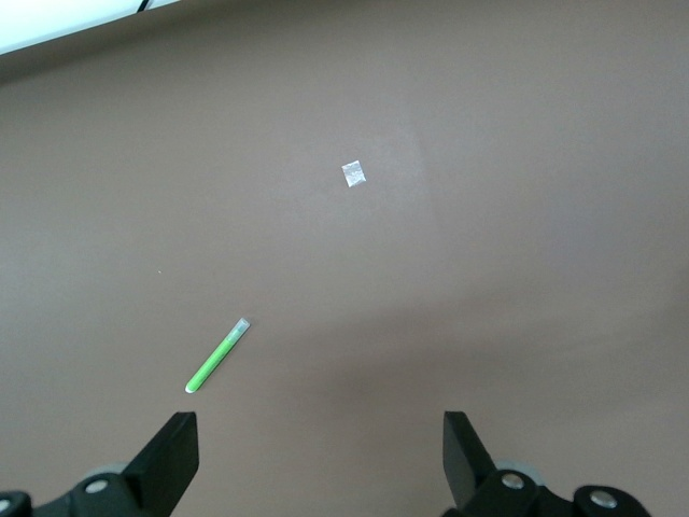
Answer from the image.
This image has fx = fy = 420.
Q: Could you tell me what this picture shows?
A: Two dark gripper fingers reach in over a plain brownish-grey surface that holds a bright green pen-like stick and a small pale square scrap.
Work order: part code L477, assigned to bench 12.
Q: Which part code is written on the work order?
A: L477
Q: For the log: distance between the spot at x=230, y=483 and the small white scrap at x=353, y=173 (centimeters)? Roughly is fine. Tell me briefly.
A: Straight line: 47 cm.
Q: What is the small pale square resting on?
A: It is resting on the plain brownish-grey surface.
